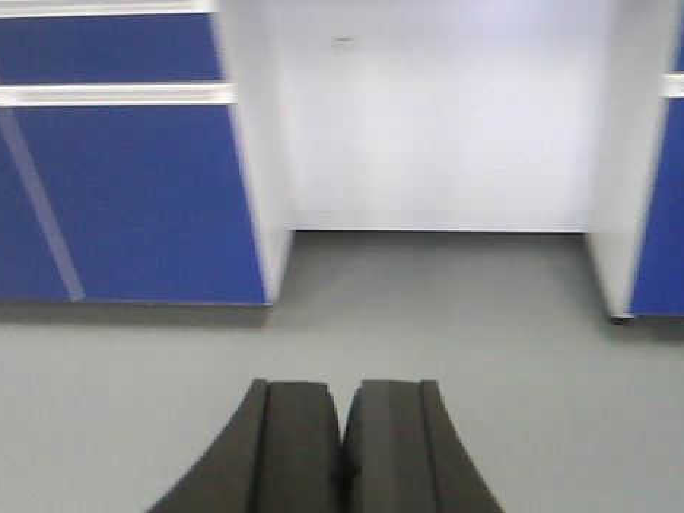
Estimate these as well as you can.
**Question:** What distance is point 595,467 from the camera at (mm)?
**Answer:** 1145

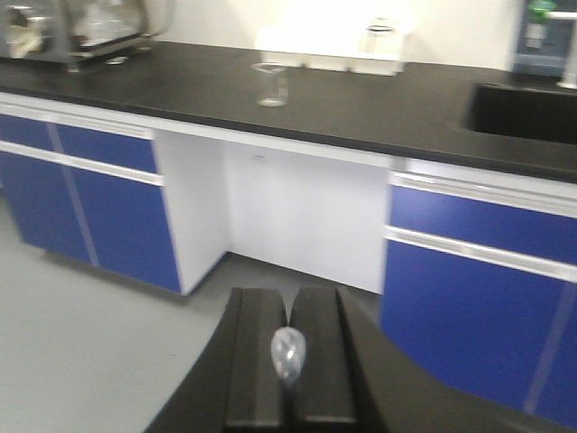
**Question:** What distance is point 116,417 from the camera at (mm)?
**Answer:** 1176

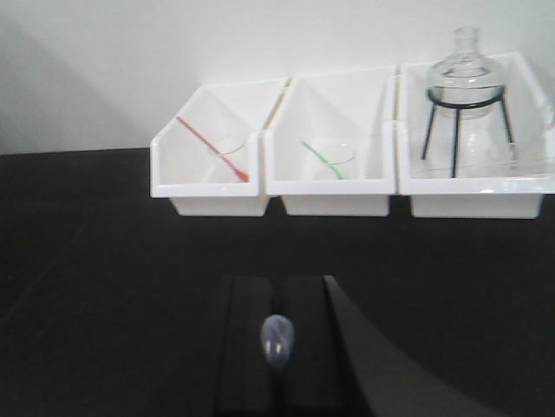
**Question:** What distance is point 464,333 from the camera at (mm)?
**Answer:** 379

